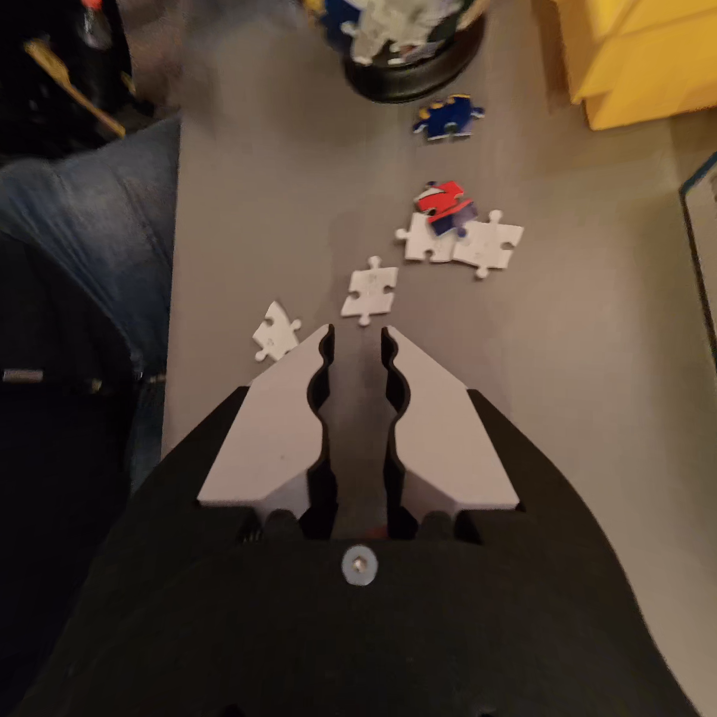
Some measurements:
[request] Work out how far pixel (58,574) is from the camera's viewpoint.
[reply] Approximately 7.5 in.
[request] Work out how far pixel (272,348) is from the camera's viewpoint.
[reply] Approximately 7.3 in.
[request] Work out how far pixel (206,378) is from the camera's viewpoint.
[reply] Approximately 7.7 in.
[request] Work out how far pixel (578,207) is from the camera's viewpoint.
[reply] Approximately 6.2 in.
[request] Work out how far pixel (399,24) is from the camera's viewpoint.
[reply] Approximately 5.5 in.
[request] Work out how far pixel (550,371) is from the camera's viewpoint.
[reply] Approximately 5.8 in.
